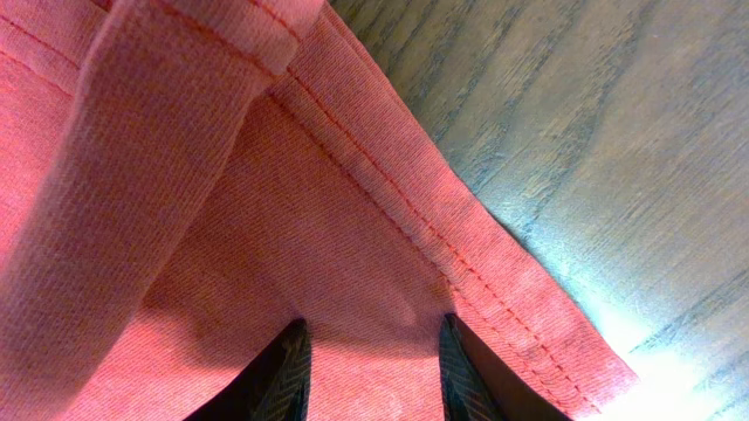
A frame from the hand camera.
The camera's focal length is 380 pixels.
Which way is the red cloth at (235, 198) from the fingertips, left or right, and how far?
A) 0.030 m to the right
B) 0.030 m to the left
B
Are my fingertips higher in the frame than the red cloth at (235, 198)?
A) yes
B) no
B
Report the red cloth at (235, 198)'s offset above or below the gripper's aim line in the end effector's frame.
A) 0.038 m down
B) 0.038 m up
B
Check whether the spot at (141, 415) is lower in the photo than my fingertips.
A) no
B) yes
B
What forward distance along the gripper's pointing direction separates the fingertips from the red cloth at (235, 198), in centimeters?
0.6 cm.
